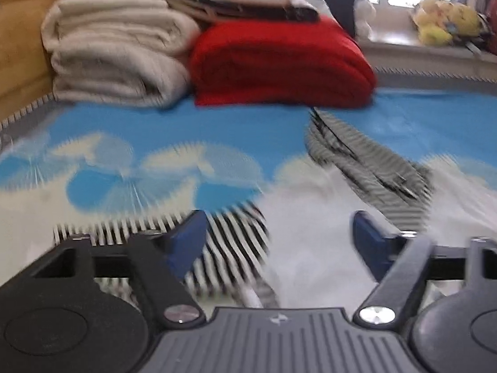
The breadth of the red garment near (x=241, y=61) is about 0.246 meters.
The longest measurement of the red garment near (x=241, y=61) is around 0.531 meters.
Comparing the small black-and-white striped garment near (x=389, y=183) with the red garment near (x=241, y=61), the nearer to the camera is the small black-and-white striped garment.
